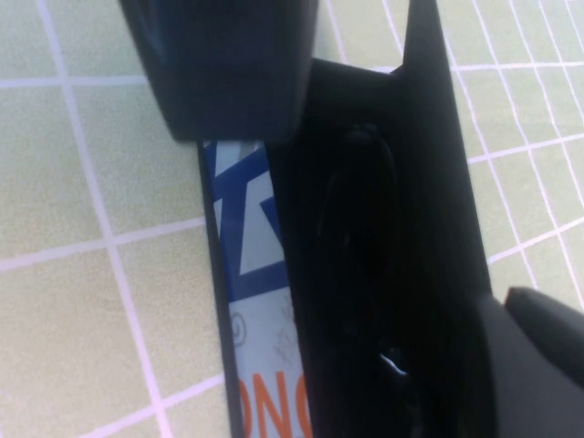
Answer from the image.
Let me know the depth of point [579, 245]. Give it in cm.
Roughly 29.8cm.
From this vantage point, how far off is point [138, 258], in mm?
Roughly 157mm.
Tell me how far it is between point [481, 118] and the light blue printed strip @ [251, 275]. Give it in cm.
Roughly 17.8cm.
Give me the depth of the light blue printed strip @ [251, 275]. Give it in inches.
Roughly 6.2in.
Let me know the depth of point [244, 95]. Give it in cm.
Roughly 7.6cm.
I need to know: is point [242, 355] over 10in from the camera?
Nope.
